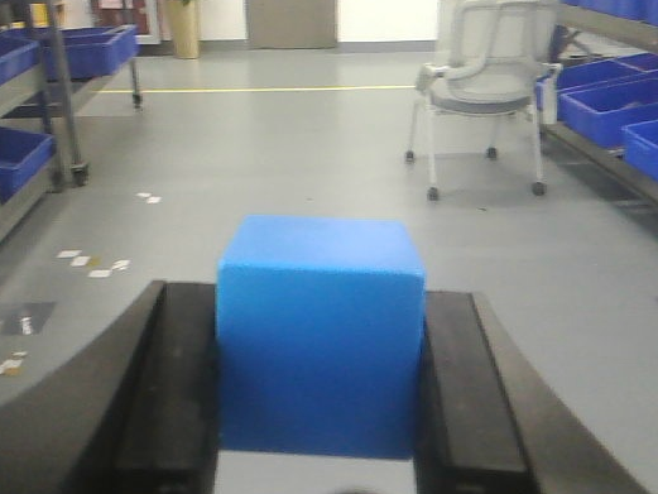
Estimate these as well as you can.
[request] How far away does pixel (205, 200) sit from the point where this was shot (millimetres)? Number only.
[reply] 2665
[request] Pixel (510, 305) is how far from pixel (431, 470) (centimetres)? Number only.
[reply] 196.2
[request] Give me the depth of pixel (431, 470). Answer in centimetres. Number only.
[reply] 8.7
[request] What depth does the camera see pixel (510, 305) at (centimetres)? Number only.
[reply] 196.7
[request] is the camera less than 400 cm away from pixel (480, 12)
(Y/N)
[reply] Y.
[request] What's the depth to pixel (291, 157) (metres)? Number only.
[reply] 3.122
